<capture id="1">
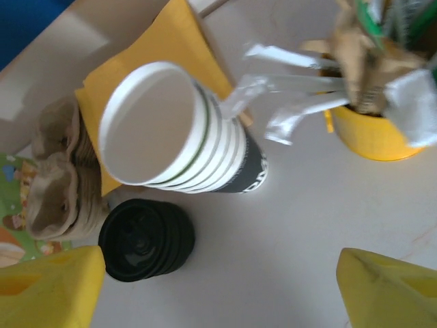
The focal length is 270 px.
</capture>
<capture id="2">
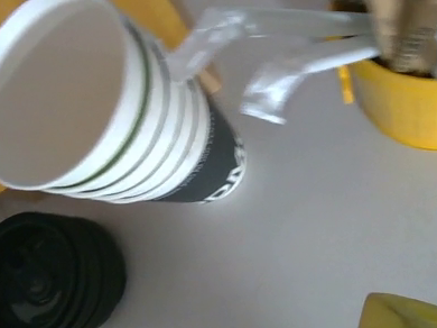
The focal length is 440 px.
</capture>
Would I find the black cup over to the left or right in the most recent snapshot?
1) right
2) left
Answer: 2
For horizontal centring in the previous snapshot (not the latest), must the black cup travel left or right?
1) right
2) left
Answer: 1
